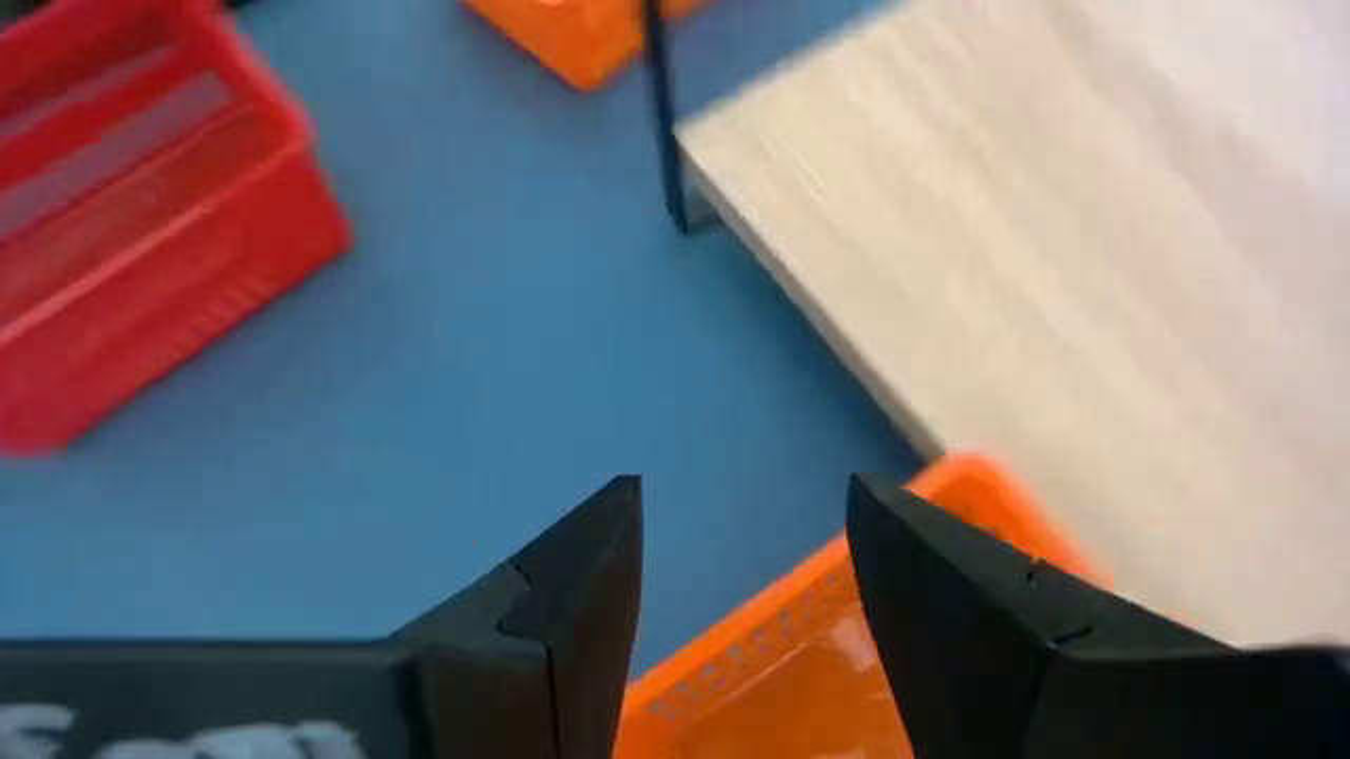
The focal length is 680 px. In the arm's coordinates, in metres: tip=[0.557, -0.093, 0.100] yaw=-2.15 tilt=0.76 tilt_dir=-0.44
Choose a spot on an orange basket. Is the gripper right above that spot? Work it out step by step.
Orange basket: at (770, 688)
Spot straight below the gripper: (756, 568)
Gap right in the image ≈ 0.002 m
Gap up in the image ≈ -0.031 m
Image right, in the arm's axes = (cos(yaw), sin(yaw)) = (cos(-2.15), sin(-2.15)) = (-0.547, -0.837)
Image up, in the arm's axes = (-sin(yaw), cos(yaw)) = (0.837, -0.547)
Move = gap right * image right + gap up * image up = 0.002 * (-0.547, -0.837) + (-0.031) * (0.837, -0.547) = (-0.027, 0.015) m
Goal = tip + move = (0.557, -0.093) + (-0.027, 0.015) = (0.530, -0.078) m
Length of the move = sqrt((-0.027)^2 + 0.015^2) = 0.031 m
Lined up (within 0.02 m)? 0.031 >= 0.02, so no
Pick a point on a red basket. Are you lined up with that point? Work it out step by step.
Red basket: at (190, 117)
Spot straight below the gripper: (756, 568)
Gap right in the image ≈ -0.207 m
Gap up in the image ≈ 0.165 m
Image right, in the arm's axes = (cos(yaw), sin(yaw)) = (cos(-2.15), sin(-2.15)) = (-0.547, -0.837)
Image up, in the arm's axes = (-sin(yaw), cos(yaw)) = (0.837, -0.547)
Move = gap right * image right + gap up * image up = -0.207 * (-0.547, -0.837) + 0.165 * (0.837, -0.547) = (0.251, 0.083) m
Goal = tip + move = (0.557, -0.093) + (0.251, 0.083) = (0.808, -0.010) m
Length of the move = sqrt(0.251^2 + 0.083^2) = 0.264 m
Lined up (within 0.02 m)? 0.264 >= 0.02, so no
